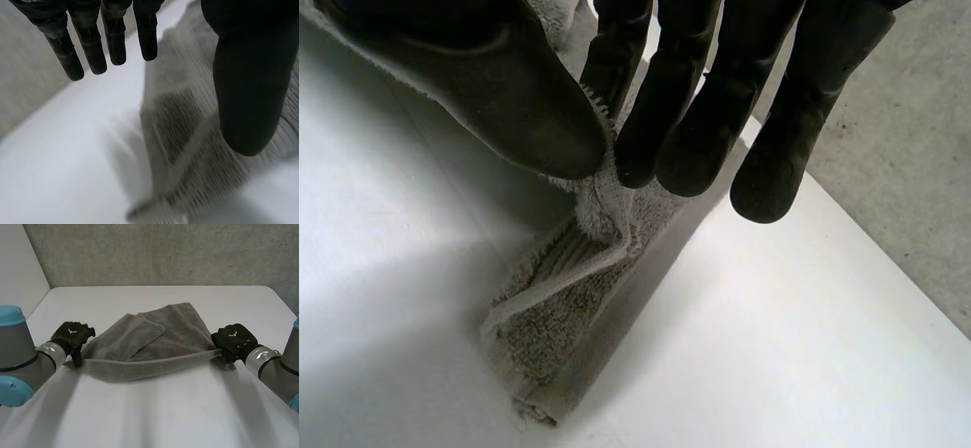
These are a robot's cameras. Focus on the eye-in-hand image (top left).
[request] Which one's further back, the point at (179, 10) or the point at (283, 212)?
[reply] the point at (179, 10)
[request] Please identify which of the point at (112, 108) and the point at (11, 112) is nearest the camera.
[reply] the point at (112, 108)
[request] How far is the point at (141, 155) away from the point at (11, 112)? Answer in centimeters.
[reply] around 49.0 centimetres
